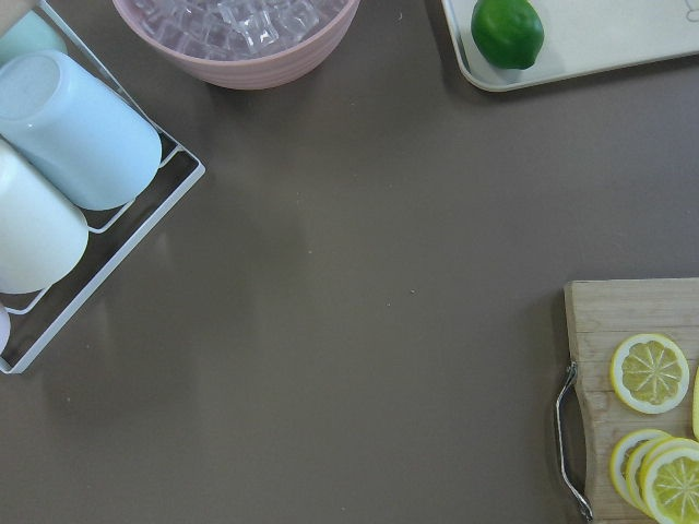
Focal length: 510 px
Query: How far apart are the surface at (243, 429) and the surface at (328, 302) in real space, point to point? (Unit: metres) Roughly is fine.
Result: 0.12 metres
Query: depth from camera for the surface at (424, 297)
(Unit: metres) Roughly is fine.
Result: 0.41 metres
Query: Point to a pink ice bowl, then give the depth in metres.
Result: (235, 39), 0.39 metres
